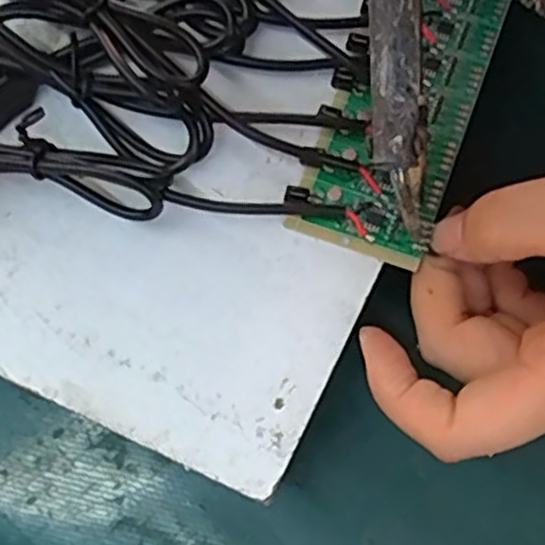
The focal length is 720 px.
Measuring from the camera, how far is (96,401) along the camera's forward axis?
0.208 meters

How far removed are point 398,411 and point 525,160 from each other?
0.131m

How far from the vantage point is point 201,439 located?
20.2 centimetres

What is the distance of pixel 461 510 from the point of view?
0.218m

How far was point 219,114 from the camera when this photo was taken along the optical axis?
22.0cm

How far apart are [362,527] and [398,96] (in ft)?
0.426

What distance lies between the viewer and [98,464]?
238mm

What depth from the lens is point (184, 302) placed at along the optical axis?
8.41 inches

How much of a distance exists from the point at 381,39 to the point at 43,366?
0.129 m

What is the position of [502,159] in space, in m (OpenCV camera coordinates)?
(0.088, -0.043, 0.268)

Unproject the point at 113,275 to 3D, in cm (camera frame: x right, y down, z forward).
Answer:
(-4.6, 0.1, 21.8)

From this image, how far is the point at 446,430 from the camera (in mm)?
175

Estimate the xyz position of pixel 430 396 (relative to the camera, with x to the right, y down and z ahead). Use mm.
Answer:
(41, 32, 182)

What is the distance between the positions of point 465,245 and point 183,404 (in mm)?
91

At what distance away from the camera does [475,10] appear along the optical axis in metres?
0.229

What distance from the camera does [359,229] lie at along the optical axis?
0.212 metres
